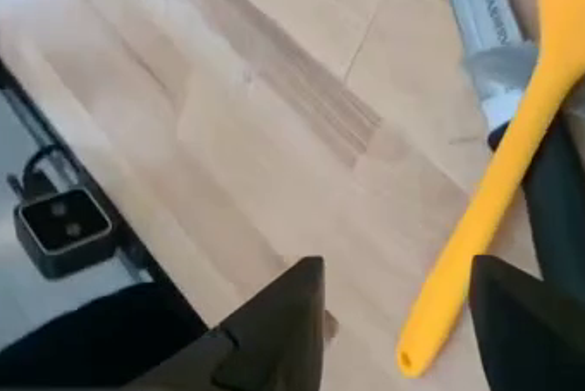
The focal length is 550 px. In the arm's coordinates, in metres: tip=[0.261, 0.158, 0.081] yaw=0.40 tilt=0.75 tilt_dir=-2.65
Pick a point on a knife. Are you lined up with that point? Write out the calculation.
Knife: pixel (573, 240)
Where the gripper would land if it went straight down: (545, 174)
Gap right in the image ≈ 0.012 m
Gap up in the image ≈ -0.016 m
Image right, in the arm's axes = (cos(yaw), sin(yaw)) = (cos(0.40), sin(0.40)) = (0.921, 0.389)
Image up, in the arm's axes = (-sin(yaw), cos(yaw)) = (-0.389, 0.921)
Move = gap right * image right + gap up * image up = 0.012 * (0.921, 0.389) + (-0.016) * (-0.389, 0.921) = (0.017, -0.010) m
Goal = tip + move = (0.261, 0.158) + (0.017, -0.010) = (0.278, 0.148) m
Length of the move = sqrt(0.017^2 + (-0.010)^2) = 0.01972 m
Lined up (within 0.02 m)? 0.01972 < 0.02, so yes
